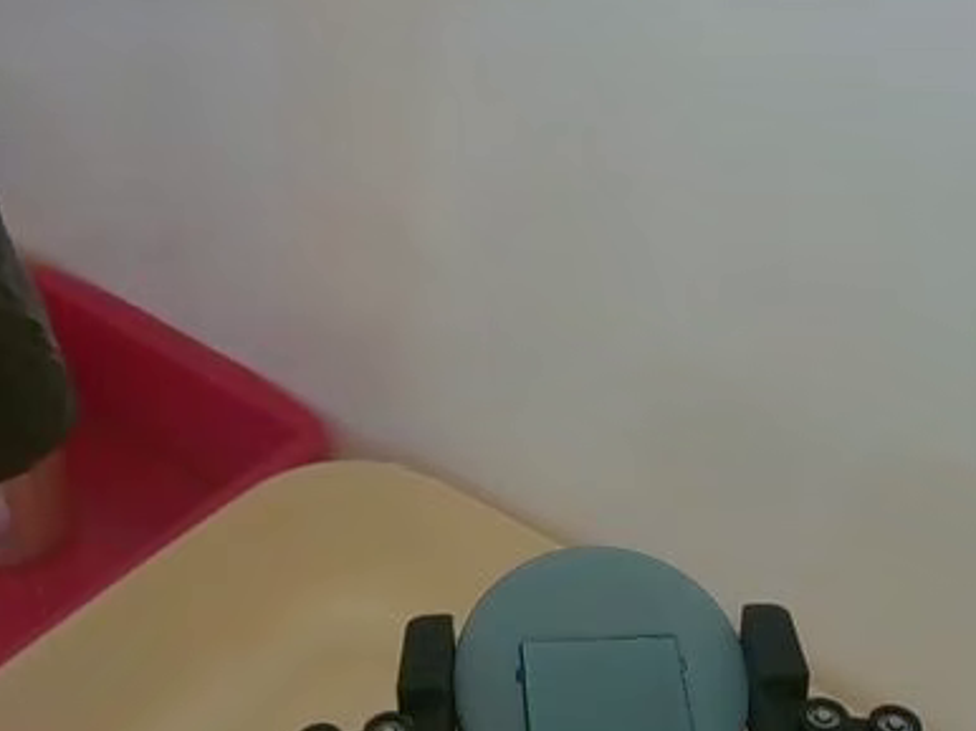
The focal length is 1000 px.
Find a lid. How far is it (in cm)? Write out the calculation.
Pixel: (605, 712)
Edge pixels: (456, 702), (746, 693)
Apparent size = √((746 - 456)² + (702 - 693)²) = 290 px
Actual size ≈ 4.7 cm
Depth = focal length · actual size / apparent size = 1000 · 4.7 / 290 = 16.2 cm
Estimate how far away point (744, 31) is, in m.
0.249
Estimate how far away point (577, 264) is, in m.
0.317
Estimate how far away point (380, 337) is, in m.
0.379
